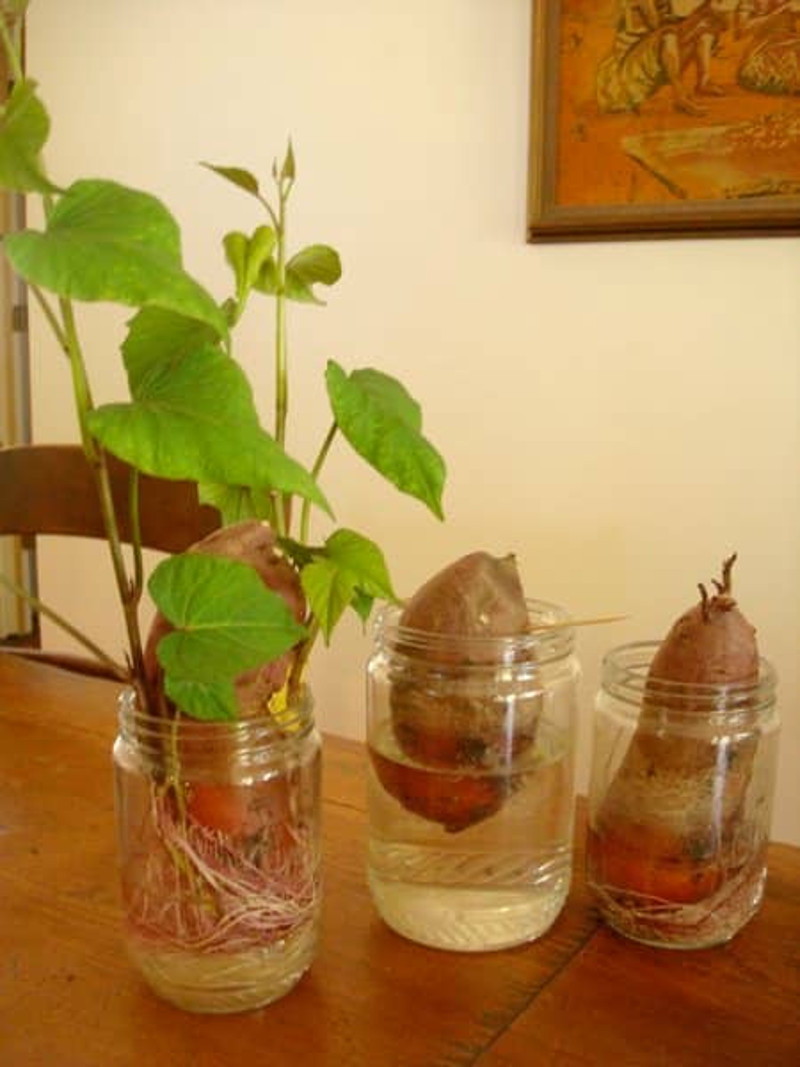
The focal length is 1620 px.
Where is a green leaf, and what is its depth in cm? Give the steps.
Pixel: (194, 418)
Edge pixels: (123, 347), (329, 513)
Apparent size = sqrt((329 - 123)^2 + (513 - 347)^2) = 265 px
True size: about 9.4 cm
Distance from the camera = focal length * true size / apparent size = 1620 * 9.4 / 265 = 57.5 cm
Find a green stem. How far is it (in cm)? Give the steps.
Pixel: (104, 491)
Edge pixels: (61, 299), (146, 694)
Apparent size = sqrt((146 - 61)^2 + (694 - 299)^2) = 404 px
True size: about 15.3 cm
Distance from the camera = focal length * true size / apparent size = 1620 * 15.3 / 404 = 61.4 cm
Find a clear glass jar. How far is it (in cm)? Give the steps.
Pixel: (472, 779)
Edge pixels: (464, 950), (475, 637)
Apparent size = sqrt((475 - 464)^2 + (950 - 637)^2) = 313 px
True size: about 13.5 cm
Distance from the camera = focal length * true size / apparent size = 1620 * 13.5 / 313 = 69.9 cm
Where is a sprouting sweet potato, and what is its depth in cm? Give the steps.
Pixel: (681, 763)
Edge pixels: (646, 898), (731, 557)
Apparent size = sqrt((731 - 646)^2 + (898 - 557)^2) = 351 px
True size: about 15.0 cm
Distance from the camera = focal length * true size / apparent size = 1620 * 15.0 / 351 = 69.2 cm
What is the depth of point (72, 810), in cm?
84.4
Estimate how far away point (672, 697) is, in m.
0.690
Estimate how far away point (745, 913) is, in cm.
71.1
